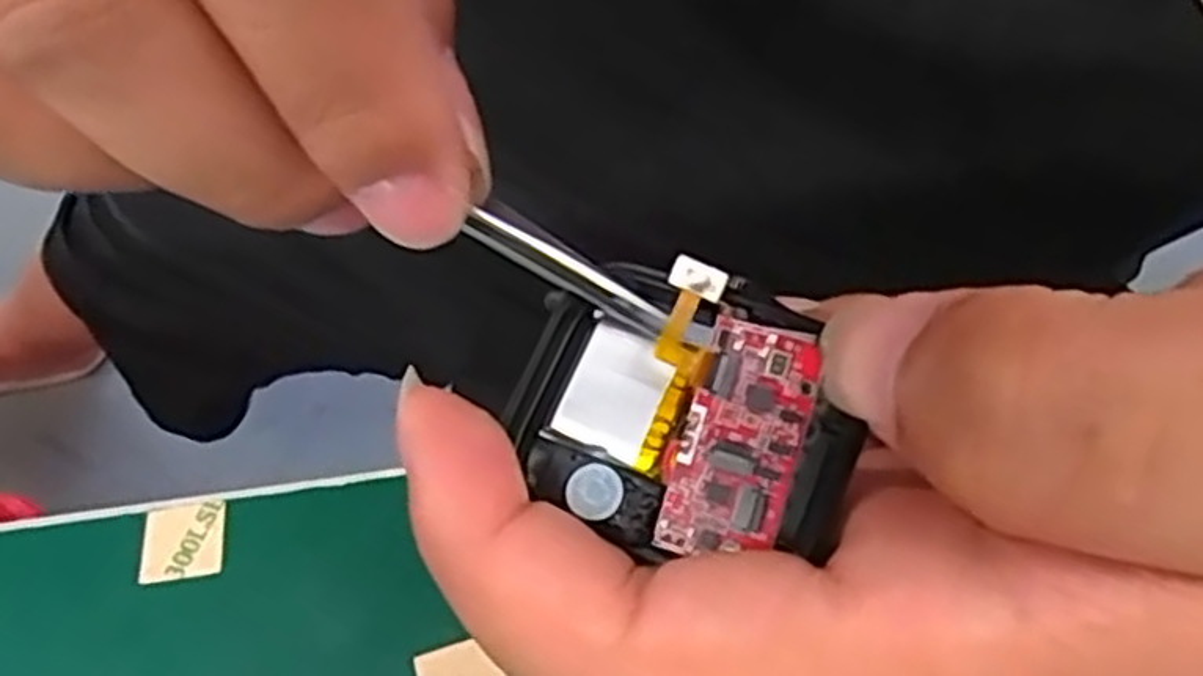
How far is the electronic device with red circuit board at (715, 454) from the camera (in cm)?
13.2
